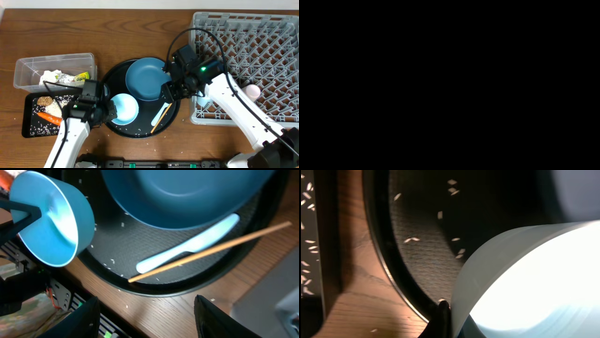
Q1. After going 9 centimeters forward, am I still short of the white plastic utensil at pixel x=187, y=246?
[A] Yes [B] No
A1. A

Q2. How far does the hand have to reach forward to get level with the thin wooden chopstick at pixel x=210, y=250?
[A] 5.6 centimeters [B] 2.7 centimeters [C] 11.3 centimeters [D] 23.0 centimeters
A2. C

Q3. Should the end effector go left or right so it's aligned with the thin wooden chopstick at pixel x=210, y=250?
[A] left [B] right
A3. B

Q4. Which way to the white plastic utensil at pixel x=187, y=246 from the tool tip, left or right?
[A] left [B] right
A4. B

